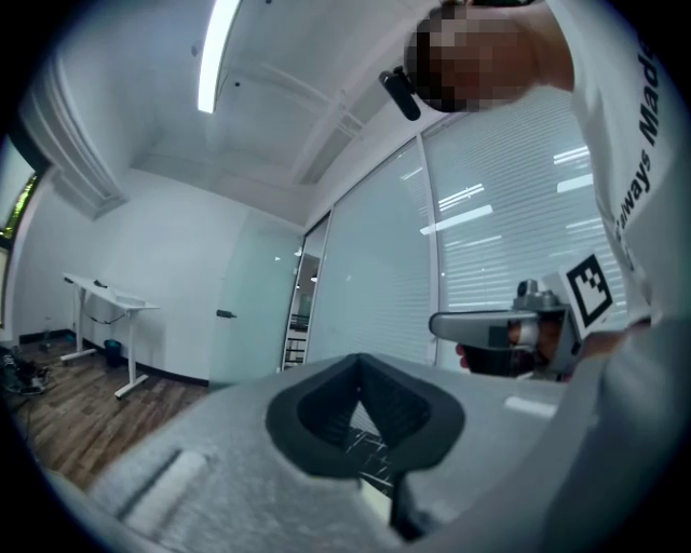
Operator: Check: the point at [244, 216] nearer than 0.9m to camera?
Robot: No
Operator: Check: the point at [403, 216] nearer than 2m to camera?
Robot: Yes
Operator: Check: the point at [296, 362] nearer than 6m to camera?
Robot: Yes
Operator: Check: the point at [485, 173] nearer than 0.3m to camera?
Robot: No
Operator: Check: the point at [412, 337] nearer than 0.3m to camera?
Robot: No
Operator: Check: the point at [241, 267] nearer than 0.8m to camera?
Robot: No
